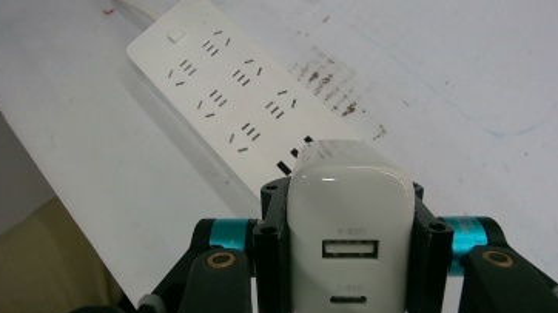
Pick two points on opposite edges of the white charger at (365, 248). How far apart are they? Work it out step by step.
Real span ≈ 2.8 cm
Opposite edges: (292, 248), (407, 248)
Apparent span = 407 - 292 = 115 px
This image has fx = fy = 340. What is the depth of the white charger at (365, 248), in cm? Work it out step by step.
Distance from the camera = focal length * real span / apparent span = 340 * 2.8 / 115 = 8.3 cm
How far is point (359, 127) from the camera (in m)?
0.280
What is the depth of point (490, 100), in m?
0.273
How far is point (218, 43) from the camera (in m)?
0.284
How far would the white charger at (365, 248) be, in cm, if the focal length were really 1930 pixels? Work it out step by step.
Distance from the camera = focal length * real span / apparent span = 1930 * 2.8 / 115 = 47.0 cm
